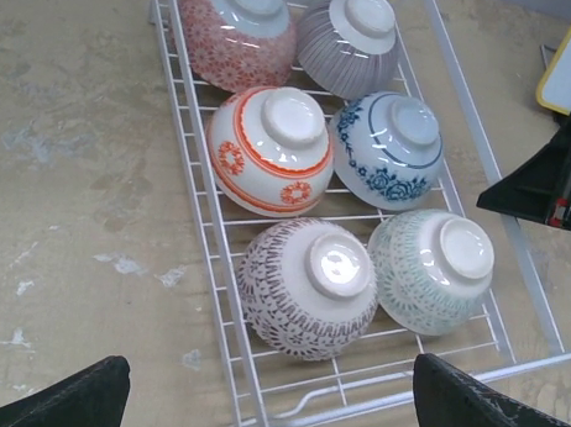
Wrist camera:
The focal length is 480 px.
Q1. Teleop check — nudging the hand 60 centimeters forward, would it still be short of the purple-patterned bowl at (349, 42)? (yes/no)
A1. No.

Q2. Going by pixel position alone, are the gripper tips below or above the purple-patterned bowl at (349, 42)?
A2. The gripper tips appear below the purple-patterned bowl at (349, 42) in the picture.

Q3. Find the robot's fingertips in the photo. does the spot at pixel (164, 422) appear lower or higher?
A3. The spot at pixel (164, 422) is lower in the photo.

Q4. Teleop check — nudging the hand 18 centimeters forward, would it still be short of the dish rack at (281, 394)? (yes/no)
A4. No.

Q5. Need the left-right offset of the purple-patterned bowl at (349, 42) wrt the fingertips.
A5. Should be 5.7 centimeters to the right.

